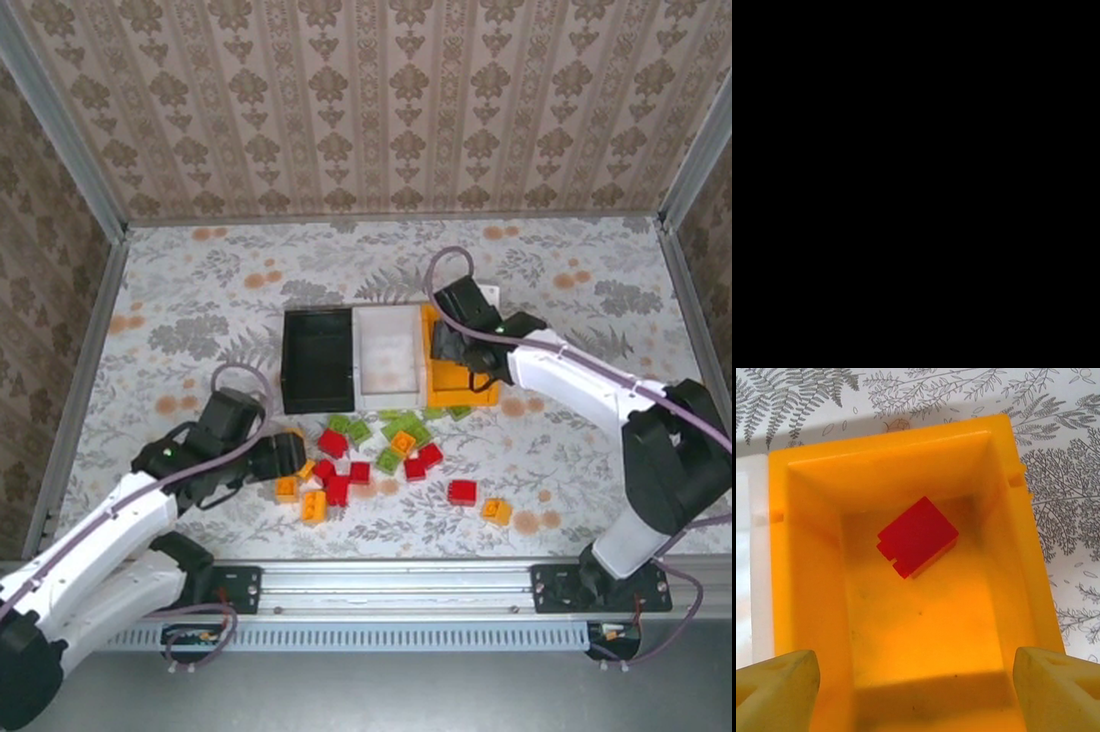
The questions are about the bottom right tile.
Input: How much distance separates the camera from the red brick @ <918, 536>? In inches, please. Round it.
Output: Approx. 7 in
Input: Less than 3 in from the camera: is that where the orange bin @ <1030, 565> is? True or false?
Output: False
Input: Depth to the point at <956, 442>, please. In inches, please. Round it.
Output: Approx. 6 in
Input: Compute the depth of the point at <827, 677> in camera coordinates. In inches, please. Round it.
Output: Approx. 6 in
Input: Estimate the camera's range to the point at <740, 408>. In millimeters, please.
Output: Approx. 243 mm
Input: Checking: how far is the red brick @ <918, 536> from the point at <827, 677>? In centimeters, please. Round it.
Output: Approx. 9 cm
